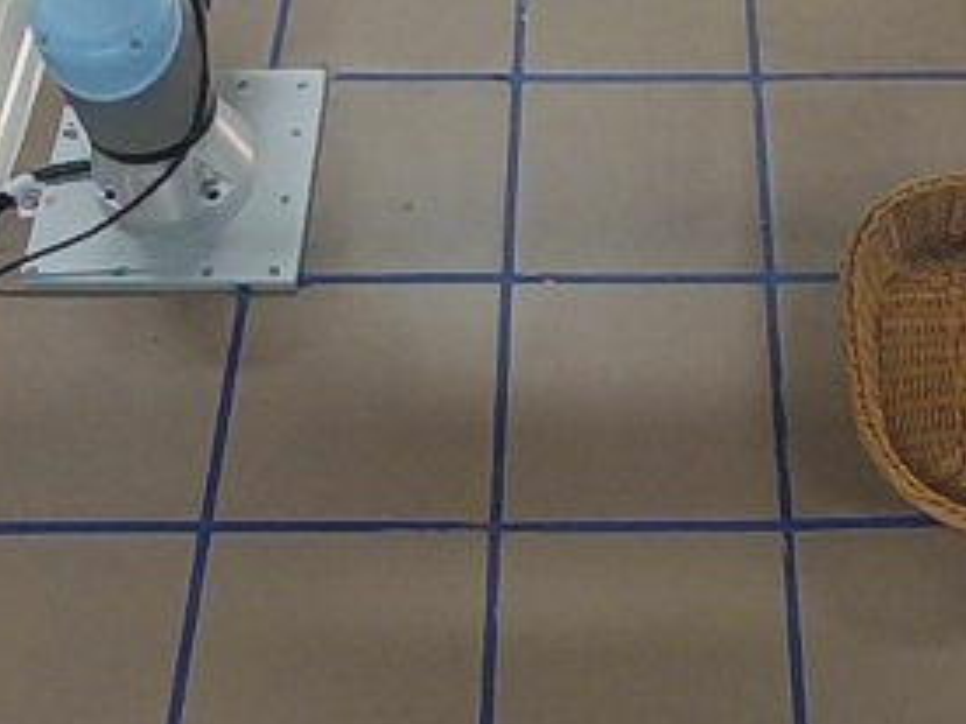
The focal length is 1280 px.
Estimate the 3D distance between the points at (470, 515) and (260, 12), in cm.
61.9
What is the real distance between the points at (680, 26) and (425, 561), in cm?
62.5
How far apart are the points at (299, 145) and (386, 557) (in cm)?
43.7
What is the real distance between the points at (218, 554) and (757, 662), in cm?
44.7
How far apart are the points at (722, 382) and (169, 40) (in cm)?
54.1
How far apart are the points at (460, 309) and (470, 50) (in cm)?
31.0
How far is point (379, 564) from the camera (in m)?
1.05
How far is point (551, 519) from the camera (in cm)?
107.0
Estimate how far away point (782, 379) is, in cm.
113.0
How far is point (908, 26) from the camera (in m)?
1.33
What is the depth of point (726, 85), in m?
1.30
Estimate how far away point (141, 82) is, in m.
1.04
